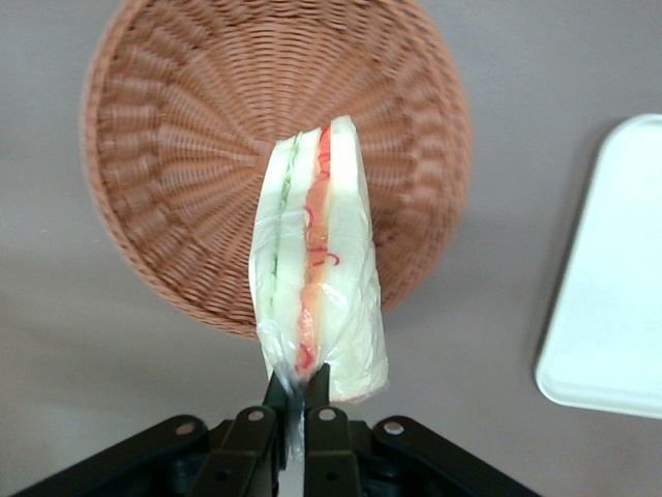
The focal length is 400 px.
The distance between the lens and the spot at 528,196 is 0.343 m.
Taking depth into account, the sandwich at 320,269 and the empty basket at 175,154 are 0.244 m apart.
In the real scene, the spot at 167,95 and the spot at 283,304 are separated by 0.257 m, point to point.
